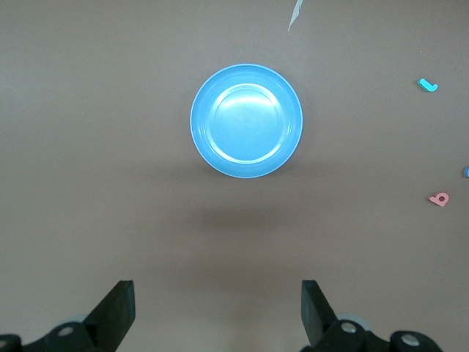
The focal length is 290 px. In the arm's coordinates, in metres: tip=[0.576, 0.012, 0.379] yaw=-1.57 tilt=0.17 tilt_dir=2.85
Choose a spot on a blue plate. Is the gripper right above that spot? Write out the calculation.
Blue plate: at (246, 115)
Spot straight below the gripper: (241, 161)
Error right in the image ≈ 0.010 m
Error up in the image ≈ 0.083 m
Image right, in the arm's axes = (cos(yaw), sin(yaw)) = (cos(-1.57), sin(-1.57)) = (0.001, -1.000)
Image up, in the arm's axes = (-sin(yaw), cos(yaw)) = (1.000, 0.001)
Move = error right × image right + error up × image up = 0.010 × (0.001, -1.000) + 0.083 × (1.000, 0.001) = (0.083, -0.010) m
Target = tip + move = (0.576, 0.012) + (0.083, -0.010) = (0.659, 0.002) m
Distance to move = √(0.083² + (-0.010)²) = 0.084 m
Lined up (within 0.02 m)? 0.084 ≥ 0.02, so no
